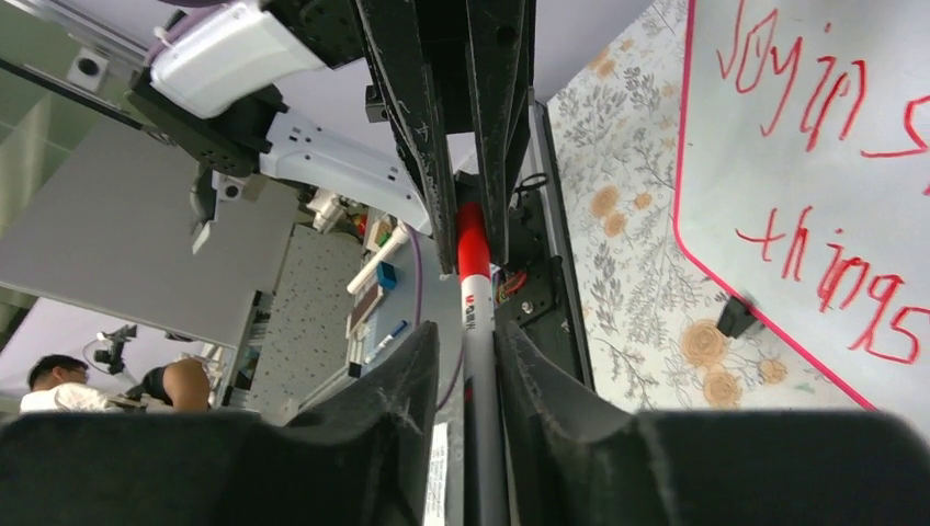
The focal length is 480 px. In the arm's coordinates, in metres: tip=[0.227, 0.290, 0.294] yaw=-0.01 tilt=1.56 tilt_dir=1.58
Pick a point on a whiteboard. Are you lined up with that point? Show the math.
Whiteboard: pixel (805, 159)
Going straight down, the gripper lands at: (466, 326)
Offset right in the image ~ 0.086 m
Offset up in the image ~ 0.130 m
Image right, in the arm's axes = (cos(yaw), sin(yaw)) = (cos(-0.01), sin(-0.01)) = (1.000, -0.010)
Image up, in the arm's axes = (-sin(yaw), cos(yaw)) = (0.010, 1.000)
Move = offset right * image right + offset up * image up = 0.086 * (1.000, -0.010) + 0.130 * (0.010, 1.000) = (0.087, 0.129) m
Goal = tip + move = (0.227, 0.290) + (0.087, 0.129) = (0.314, 0.419) m
Distance to move = sqrt(0.087**2 + 0.129**2) = 0.156 m
Lined up (within 0.02 m)? 0.156 >= 0.02, so no
